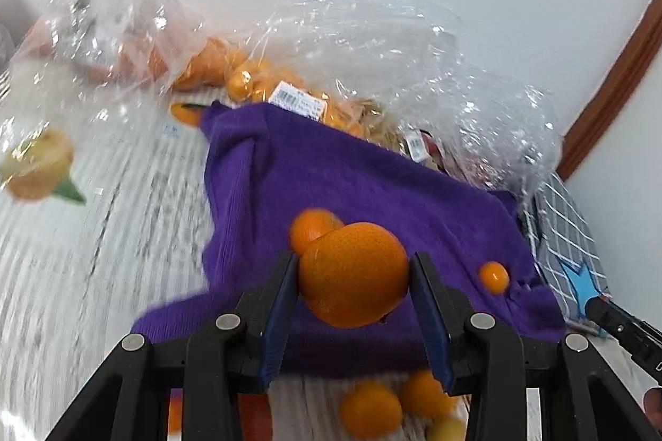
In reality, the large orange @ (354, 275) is 3.9 cm wide.
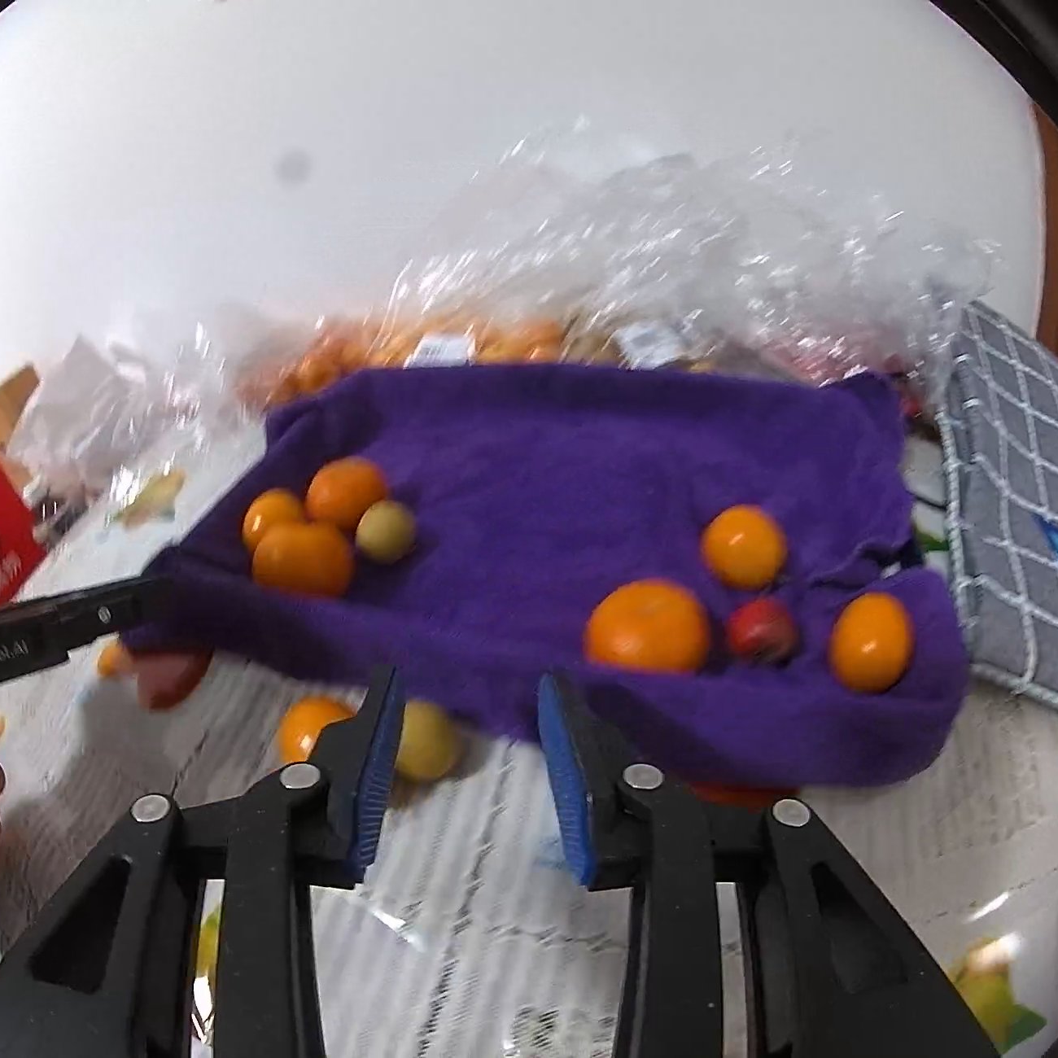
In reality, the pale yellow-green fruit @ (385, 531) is 2.7 cm wide.
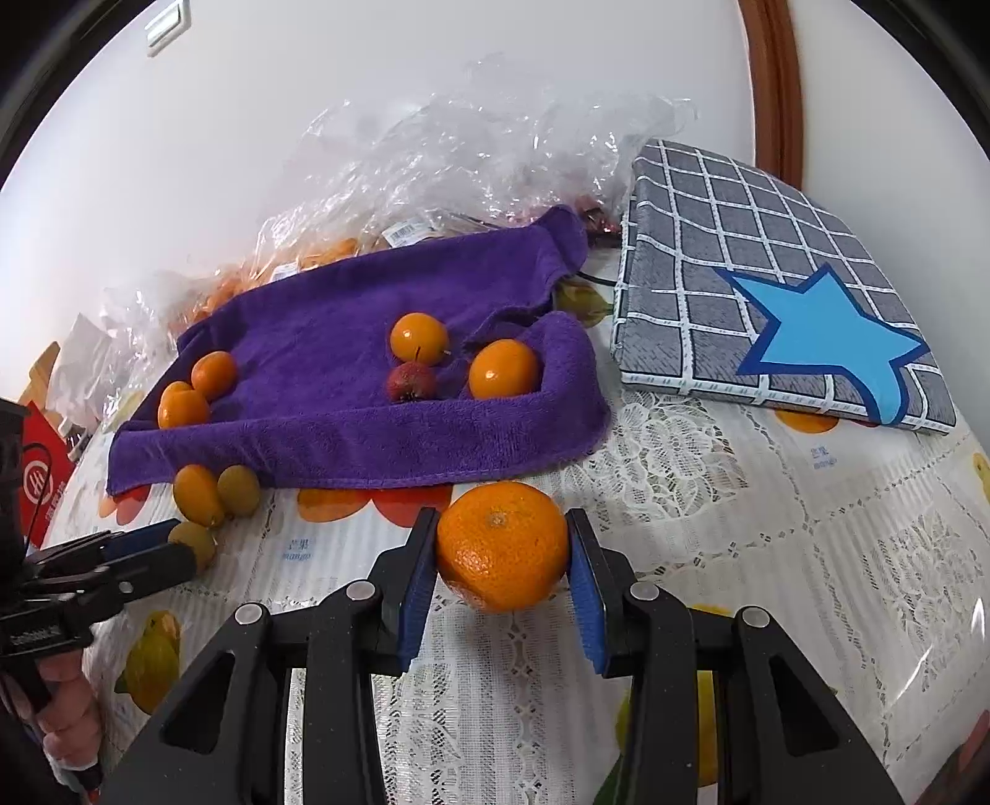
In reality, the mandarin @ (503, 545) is 3.7 cm wide.
